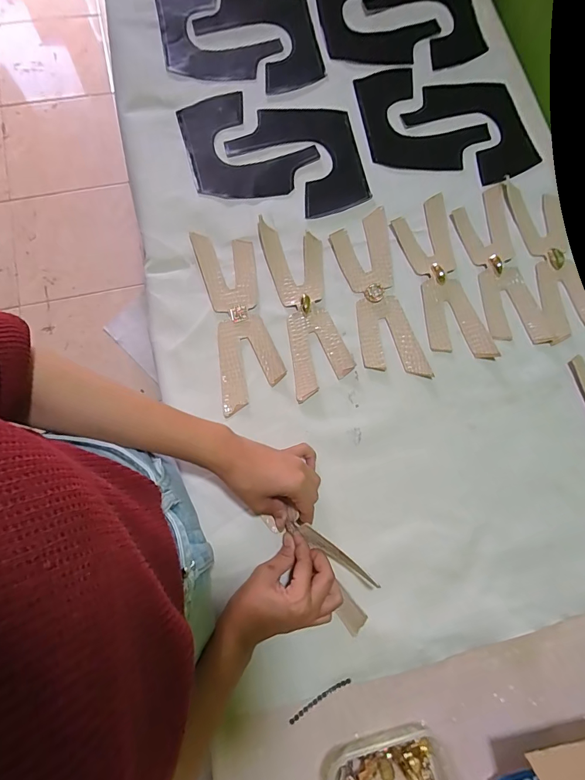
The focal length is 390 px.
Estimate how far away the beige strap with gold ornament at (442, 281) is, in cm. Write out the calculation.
Edge pixels: (429, 198), (487, 359)
Real size ≈ 22.5 cm
Size in the image = sqrt((487 - 429)^2 + (359 - 198)^2) = 171 px
Depth = focal length * real size / size in the image = 390 * 22.5 / 171 = 51.3 cm
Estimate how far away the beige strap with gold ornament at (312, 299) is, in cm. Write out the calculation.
Edge pixels: (261, 217), (304, 401)
Real size ≈ 23.9 cm
Size in the image = sqrt((304 - 261)^2 + (401 - 217)^2) = 189 px
Depth = focal length * real size / size in the image = 390 * 23.9 / 189 = 49.3 cm
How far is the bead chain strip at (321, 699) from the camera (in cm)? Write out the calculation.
Edge pixels: (289, 722), (349, 678)
Real size ≈ 7.6 cm
Size in the image = sqrt((349 - 289)^2 + (722 - 678)^2) = 74 px
Depth = focal length * real size / size in the image = 390 * 7.6 / 74 = 40.1 cm
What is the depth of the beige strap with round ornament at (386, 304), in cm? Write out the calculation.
Edge pixels: (375, 209), (426, 378)
Real size ≈ 22.7 cm
Size in the image = sqrt((426 - 375)^2 + (378 - 209)^2) = 177 px
Depth = focal length * real size / size in the image = 390 * 22.7 / 177 = 50.0 cm
